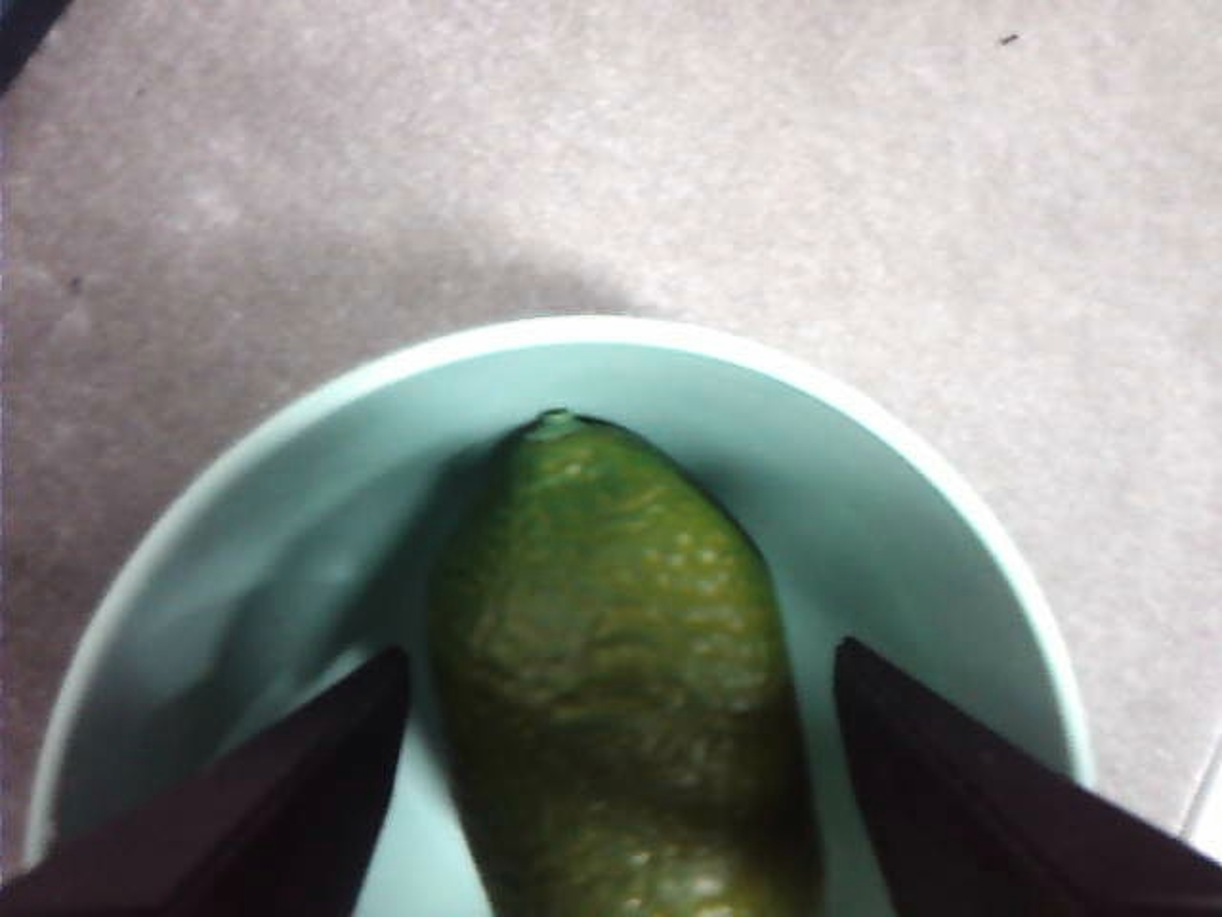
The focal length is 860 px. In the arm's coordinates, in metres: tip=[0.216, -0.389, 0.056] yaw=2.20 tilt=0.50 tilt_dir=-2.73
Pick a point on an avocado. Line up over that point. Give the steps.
Avocado: pixel (617, 660)
Where the gripper would land: (632, 668)
Offset right in the picture: about -0.004 m
Offset up in the picture: about 0.003 m
Picture right, in the arm's axes = (cos(yaw), sin(yaw)) = (cos(2.20), sin(2.20)) = (-0.589, 0.808)
Picture up, in the arm's axes = (-sin(yaw), cos(yaw)) = (-0.808, -0.589)
Move = offset right * picture right + offset up * picture up = -0.004 * (-0.589, 0.808) + 0.003 * (-0.808, -0.589) = (0.000, -0.005) m
Target = tip + move = (0.216, -0.389) + (0.000, -0.005) = (0.216, -0.394) m
Length of the move = sqrt(0.000^2 + (-0.005)^2) = 0.005 m
Lined up to begin with (within 0.02 m)? 0.005 < 0.02, so yes
